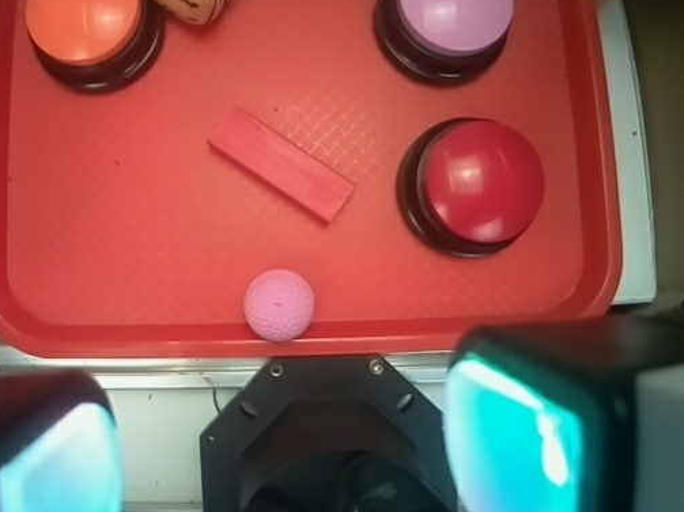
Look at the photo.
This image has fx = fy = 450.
Input: Does the gap between the lens and the surface at (158, 437) exceed 10 centimetres?
Output: Yes
Input: I need the actual distance from the red tray at (121, 273) to the surface at (348, 355), not the on-screen one. Tell me briefly.
Output: Straight-line distance, the red tray at (121, 273) to the surface at (348, 355): 15.0 centimetres.
Input: For this image, determine the depth of the red tray at (121, 273). Tell me briefly.
Output: The z-distance from the camera to the red tray at (121, 273) is 26.7 centimetres.
Input: Tell me the distance from the viewpoint to the surface at (483, 93). Tell me briefly.
Output: Looking through the camera, the surface at (483, 93) is about 30.3 centimetres away.
Input: How far back from the lens is the surface at (371, 162)? Tell me briefly.
Output: From where the picture was taken, the surface at (371, 162) is about 29.1 centimetres away.
Input: I want to know how far the surface at (479, 113) is from the surface at (483, 93). Tell me briefly.
Output: Between the surface at (479, 113) and the surface at (483, 93), the distance is 1.5 centimetres.
